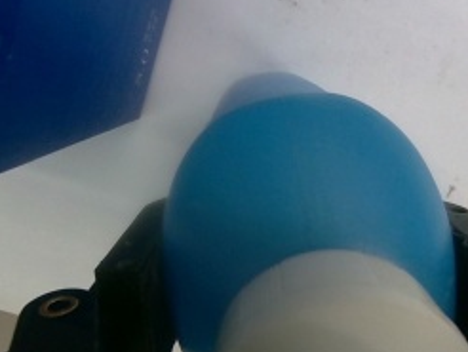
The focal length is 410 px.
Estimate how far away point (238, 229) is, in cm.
7.5
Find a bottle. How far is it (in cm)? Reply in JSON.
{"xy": [311, 273], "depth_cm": 6.1}
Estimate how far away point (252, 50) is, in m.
0.214
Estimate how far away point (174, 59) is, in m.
0.213
